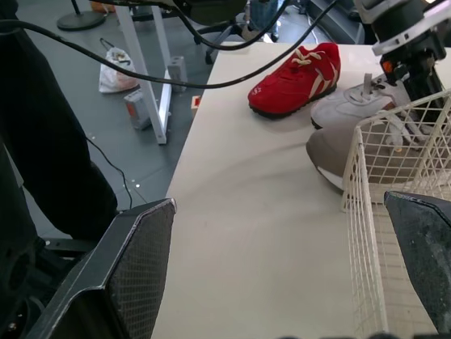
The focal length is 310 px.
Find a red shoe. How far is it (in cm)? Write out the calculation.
Pixel: (308, 76)
Opposite edges: (249, 105), (338, 57)
Span in pixels = sqrt((338 - 249)^2 + (105 - 57)^2) = 101 px
Real span ≈ 15.0 cm
Depth = focal length * real span / span in pixels = 310 * 15.0 / 101 = 46.0 cm
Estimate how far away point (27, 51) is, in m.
0.65
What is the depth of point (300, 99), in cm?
44.1
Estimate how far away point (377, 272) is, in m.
0.18
